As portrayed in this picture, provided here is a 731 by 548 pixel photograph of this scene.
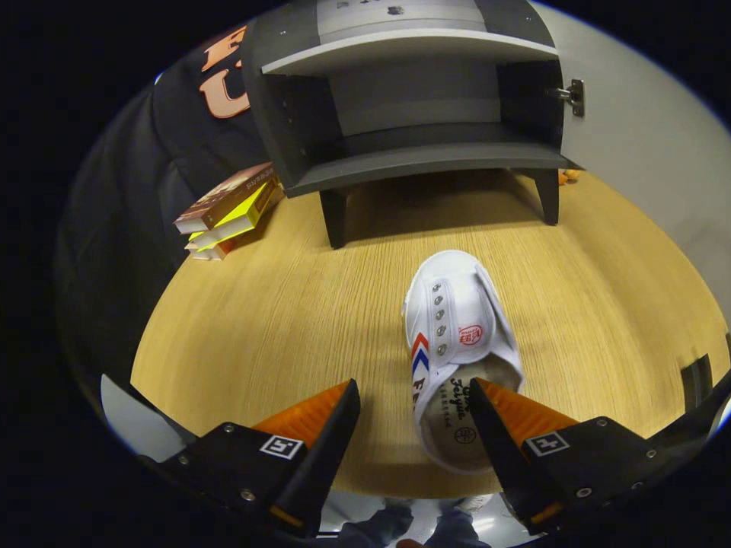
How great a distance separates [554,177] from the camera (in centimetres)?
22.6

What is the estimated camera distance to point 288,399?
0.20 m

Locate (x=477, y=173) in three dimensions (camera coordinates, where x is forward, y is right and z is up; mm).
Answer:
(409, 205, 228)

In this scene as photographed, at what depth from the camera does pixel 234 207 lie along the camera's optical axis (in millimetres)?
427

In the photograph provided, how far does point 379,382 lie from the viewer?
0.635 ft

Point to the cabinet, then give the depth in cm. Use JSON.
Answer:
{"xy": [409, 98], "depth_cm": 36.9}

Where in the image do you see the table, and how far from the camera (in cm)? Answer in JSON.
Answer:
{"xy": [263, 320], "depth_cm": 28.1}

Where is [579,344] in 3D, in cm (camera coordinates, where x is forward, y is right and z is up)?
(15.5, 18.8, -7.3)

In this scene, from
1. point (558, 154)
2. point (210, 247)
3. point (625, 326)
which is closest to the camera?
point (625, 326)

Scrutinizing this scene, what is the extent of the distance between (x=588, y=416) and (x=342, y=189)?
39.3 centimetres

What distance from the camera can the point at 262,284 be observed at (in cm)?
32.9

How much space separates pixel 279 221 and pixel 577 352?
1.636 ft

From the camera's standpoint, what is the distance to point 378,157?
10.65 inches

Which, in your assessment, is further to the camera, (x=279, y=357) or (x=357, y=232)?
(x=357, y=232)

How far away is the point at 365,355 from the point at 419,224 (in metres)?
0.21

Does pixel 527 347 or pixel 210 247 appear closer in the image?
pixel 527 347

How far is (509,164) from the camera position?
0.21 meters

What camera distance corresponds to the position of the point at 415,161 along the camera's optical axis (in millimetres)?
237

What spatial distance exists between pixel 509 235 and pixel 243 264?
40.1cm
